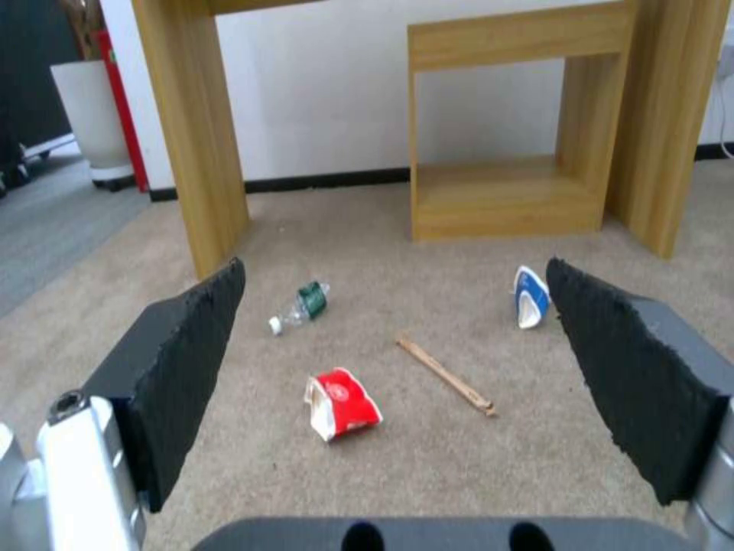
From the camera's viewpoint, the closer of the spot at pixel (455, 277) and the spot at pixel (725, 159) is the spot at pixel (455, 277).
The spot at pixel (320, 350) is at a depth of 85 centimeters.
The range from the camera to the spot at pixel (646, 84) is 102 centimeters.
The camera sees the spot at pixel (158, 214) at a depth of 162 centimeters.
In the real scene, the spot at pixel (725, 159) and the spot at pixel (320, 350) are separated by 175 centimeters, point to point.
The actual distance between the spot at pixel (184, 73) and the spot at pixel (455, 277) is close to 89 centimeters.
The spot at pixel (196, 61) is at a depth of 112 centimeters.
